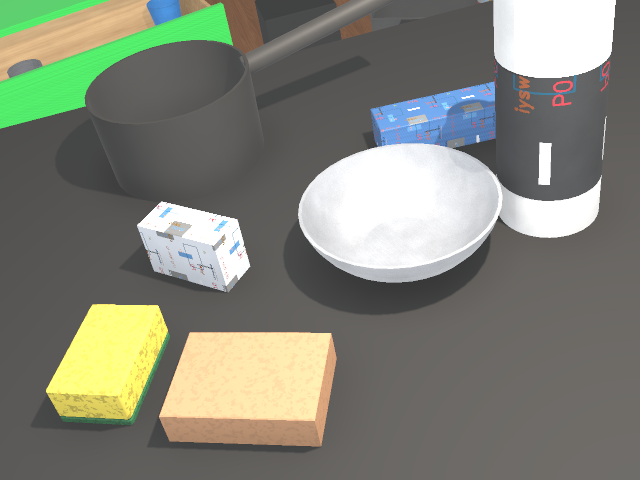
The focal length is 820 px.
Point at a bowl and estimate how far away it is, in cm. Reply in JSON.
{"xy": [400, 211], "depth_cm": 75.2}
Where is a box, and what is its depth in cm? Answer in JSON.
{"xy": [194, 245], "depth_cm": 68.9}
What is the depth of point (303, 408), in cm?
56.1
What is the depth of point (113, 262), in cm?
76.7
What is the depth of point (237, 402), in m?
0.574
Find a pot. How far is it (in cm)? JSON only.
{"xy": [185, 86], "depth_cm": 92.7}
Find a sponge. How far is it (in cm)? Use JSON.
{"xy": [109, 364], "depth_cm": 61.2}
